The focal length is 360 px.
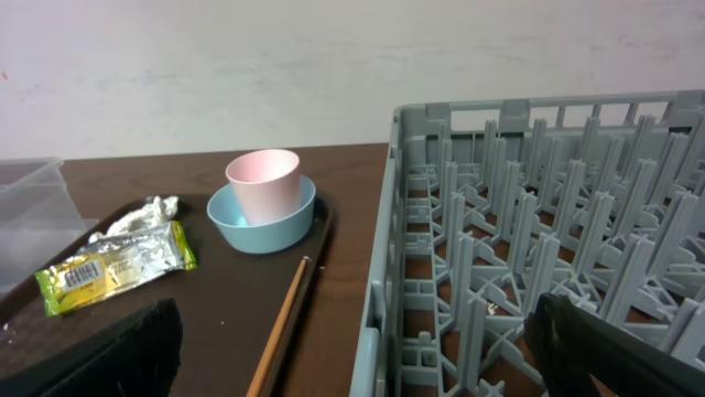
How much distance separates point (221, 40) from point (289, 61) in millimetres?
109

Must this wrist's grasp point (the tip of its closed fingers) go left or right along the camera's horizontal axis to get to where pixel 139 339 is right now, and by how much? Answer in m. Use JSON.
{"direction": "left", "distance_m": 0.046}

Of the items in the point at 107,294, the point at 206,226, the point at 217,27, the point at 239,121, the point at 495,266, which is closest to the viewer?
the point at 495,266

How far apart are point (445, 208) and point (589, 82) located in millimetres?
377

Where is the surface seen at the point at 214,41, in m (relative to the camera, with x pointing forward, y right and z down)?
(0.558, -0.212, -0.244)

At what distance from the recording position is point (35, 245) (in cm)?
39.1

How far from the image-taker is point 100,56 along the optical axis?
587mm

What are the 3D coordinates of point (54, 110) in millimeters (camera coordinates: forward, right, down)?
(644, -537, -157)

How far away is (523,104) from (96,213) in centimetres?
59.1

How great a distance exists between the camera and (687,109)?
1.353 ft

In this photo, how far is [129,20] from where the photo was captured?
0.553 metres

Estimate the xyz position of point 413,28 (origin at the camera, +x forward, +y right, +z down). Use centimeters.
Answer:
(52.2, 9.4, -24.7)

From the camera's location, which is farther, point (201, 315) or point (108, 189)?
point (108, 189)

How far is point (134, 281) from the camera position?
0.352 meters

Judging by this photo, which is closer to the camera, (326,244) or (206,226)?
(326,244)

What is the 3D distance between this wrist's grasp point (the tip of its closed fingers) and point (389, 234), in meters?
0.146

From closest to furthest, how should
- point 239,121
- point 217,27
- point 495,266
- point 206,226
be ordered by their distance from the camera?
point 495,266, point 206,226, point 217,27, point 239,121

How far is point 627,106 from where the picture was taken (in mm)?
450

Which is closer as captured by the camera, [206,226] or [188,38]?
[206,226]

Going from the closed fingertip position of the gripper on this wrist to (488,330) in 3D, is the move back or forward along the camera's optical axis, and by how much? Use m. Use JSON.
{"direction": "forward", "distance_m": 0.154}

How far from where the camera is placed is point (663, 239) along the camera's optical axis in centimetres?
26.6

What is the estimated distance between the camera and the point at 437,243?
1.154ft

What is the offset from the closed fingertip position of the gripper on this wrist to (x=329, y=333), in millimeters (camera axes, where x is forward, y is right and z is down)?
(194, -15, 76)

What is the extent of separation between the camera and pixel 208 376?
0.263 meters

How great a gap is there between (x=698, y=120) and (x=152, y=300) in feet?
2.048

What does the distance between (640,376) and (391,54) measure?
0.541 meters

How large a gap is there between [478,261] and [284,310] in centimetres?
17.9
